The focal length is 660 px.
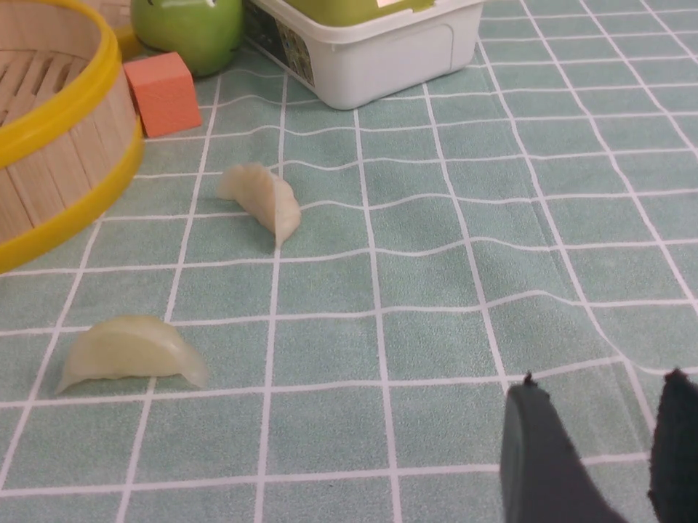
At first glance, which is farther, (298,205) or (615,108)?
(615,108)

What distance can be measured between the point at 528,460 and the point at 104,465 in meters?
0.201

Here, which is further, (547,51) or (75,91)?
(547,51)

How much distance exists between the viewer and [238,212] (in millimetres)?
358

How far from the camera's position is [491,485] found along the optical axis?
0.760 ft

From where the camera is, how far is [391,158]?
386 mm

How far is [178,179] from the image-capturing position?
0.382 meters

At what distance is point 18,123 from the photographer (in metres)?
0.299

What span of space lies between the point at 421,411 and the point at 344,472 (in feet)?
0.128

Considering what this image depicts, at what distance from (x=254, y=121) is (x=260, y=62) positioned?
0.257 feet

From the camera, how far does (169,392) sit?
269 mm

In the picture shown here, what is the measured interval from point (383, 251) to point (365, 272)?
0.016m

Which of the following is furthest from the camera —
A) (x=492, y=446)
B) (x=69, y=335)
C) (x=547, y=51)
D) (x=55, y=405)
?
(x=547, y=51)

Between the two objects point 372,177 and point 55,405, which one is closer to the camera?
point 55,405

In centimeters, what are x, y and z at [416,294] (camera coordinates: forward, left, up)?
(30.3, -3.1, -1.5)

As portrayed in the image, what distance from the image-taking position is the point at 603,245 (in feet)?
1.057

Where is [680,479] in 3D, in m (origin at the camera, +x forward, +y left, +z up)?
(0.100, -0.050, -0.033)

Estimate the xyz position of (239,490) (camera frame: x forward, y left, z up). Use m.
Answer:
(0.235, 0.039, -0.082)

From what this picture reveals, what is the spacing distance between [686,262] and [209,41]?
0.310 m

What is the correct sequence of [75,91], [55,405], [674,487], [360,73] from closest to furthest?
1. [674,487]
2. [55,405]
3. [75,91]
4. [360,73]

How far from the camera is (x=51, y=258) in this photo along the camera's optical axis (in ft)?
1.100

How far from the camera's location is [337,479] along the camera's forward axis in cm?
23.7

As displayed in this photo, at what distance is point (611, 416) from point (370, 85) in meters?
0.255
